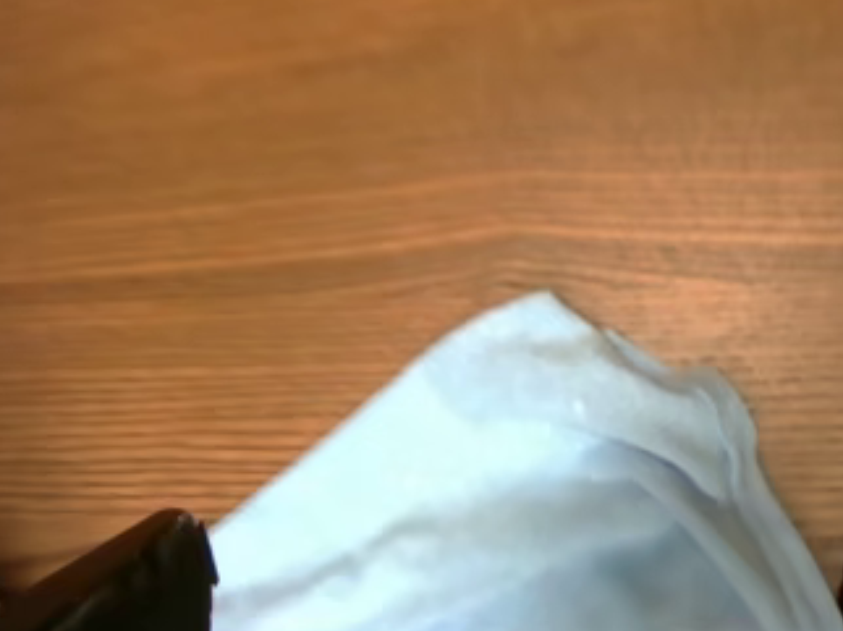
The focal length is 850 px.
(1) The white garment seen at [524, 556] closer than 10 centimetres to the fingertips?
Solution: no
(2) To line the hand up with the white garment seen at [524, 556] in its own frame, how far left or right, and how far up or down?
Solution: left: 0.7 centimetres / down: 14.4 centimetres
